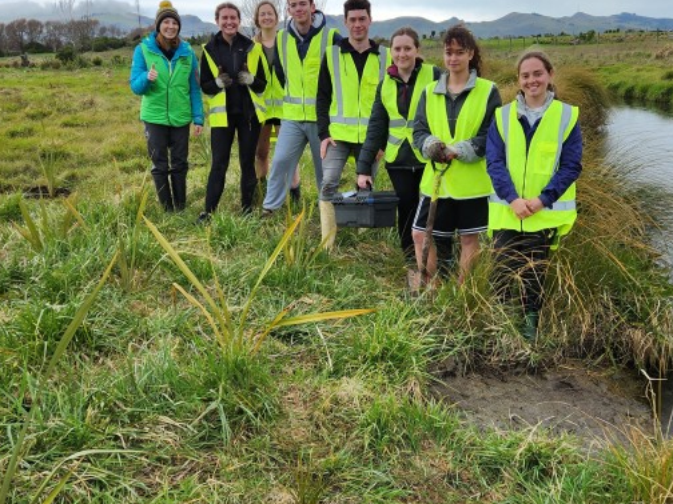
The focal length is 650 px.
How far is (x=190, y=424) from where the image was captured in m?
3.01

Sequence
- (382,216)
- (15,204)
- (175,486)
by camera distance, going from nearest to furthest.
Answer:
(175,486), (382,216), (15,204)

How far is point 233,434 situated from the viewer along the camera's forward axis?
3.02 m

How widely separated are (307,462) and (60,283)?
2183 mm

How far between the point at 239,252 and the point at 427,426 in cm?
243

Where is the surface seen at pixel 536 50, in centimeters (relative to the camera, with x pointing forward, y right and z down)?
(409, 127, -129)

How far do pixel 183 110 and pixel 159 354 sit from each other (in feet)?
9.73

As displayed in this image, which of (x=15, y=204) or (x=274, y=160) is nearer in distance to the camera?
(x=274, y=160)

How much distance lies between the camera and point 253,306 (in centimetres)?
418

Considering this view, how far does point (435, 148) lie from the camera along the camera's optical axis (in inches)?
158

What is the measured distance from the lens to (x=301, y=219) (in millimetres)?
4086

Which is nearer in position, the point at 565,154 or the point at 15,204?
the point at 565,154

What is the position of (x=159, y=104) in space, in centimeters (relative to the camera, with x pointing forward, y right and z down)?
(569, -151, -127)

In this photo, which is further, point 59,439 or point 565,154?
point 565,154

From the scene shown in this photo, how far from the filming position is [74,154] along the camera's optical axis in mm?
10605

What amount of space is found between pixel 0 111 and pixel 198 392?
1445 cm

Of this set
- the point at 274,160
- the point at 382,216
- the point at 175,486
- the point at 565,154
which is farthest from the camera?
the point at 274,160

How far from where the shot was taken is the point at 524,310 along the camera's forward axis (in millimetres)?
4384

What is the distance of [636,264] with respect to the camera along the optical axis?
5.09m

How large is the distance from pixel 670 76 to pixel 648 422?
21.7 metres

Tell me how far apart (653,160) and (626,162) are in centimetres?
26

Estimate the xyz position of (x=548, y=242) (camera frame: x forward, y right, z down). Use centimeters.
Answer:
(417, 137, -7)

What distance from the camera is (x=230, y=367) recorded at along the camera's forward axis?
3.22 meters
